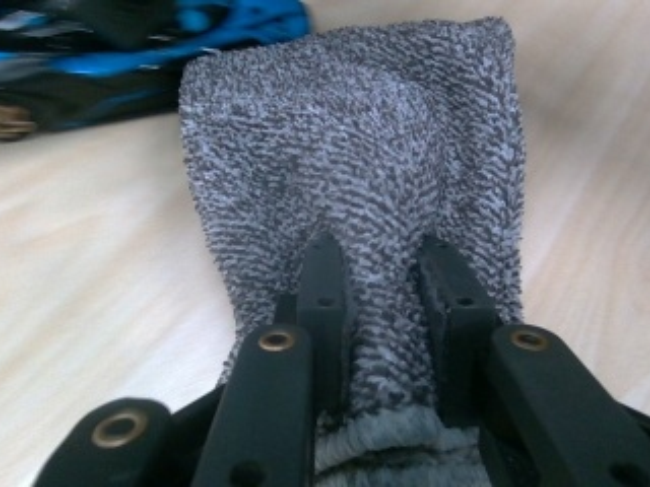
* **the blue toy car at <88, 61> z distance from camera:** 15.2 cm
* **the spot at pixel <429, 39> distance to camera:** 10.2 cm
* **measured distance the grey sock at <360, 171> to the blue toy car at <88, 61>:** 11.8 cm
